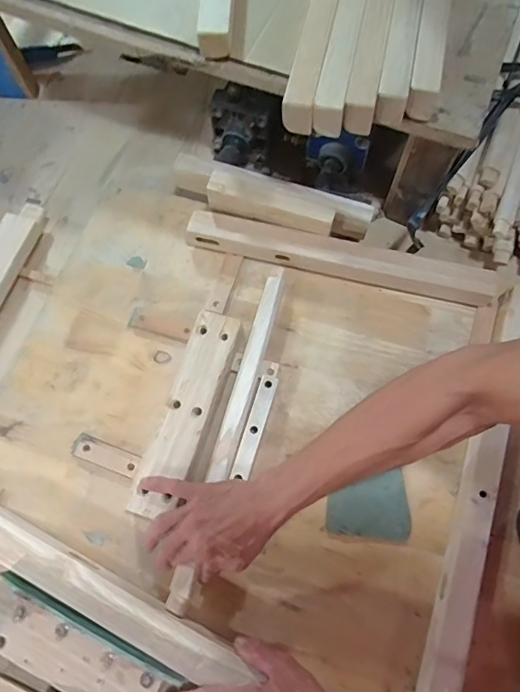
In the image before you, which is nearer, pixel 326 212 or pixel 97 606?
pixel 97 606

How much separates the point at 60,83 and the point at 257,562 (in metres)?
0.85

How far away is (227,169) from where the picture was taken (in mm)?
642

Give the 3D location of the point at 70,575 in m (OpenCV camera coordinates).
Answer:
(-0.202, 0.246, 0.509)

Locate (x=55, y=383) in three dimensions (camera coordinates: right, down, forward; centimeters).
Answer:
(-26.7, 4.9, 62.2)

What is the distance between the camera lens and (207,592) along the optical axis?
534 millimetres

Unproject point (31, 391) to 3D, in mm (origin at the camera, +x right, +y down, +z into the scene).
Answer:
(-295, 59, 616)

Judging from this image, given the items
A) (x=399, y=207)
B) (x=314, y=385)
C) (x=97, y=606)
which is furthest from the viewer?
(x=399, y=207)

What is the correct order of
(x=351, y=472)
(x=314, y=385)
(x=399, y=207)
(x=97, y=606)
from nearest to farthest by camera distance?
(x=351, y=472) → (x=97, y=606) → (x=314, y=385) → (x=399, y=207)

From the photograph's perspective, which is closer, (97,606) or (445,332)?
(97,606)

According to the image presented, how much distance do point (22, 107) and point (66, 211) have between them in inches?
9.10

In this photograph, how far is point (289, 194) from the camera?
2.069 feet

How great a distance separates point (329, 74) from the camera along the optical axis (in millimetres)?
515

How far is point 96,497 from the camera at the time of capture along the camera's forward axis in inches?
22.77

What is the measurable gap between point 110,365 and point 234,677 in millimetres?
386

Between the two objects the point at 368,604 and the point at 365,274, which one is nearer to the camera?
the point at 368,604

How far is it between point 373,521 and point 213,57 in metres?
0.60

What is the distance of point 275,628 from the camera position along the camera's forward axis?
0.52 meters

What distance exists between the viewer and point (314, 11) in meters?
0.55

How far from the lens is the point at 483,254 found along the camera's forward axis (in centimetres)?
69.8

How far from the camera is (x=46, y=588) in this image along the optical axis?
0.51 meters

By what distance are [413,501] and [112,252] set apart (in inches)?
20.90

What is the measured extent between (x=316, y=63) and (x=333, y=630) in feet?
2.09
